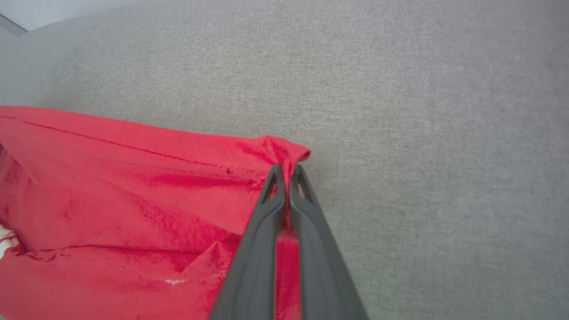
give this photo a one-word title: grasp
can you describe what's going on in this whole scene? a pair of dark gripper fingers is at the edge of a crumpled pinkish-red piece of fabric, which looks like a garment. the fabric fills the lower left, with a bit of white showing at the far left edge. it's all lying on a plain grey, cloth-like surface that's otherwise mostly empty.
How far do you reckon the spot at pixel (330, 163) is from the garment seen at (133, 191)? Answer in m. 0.171
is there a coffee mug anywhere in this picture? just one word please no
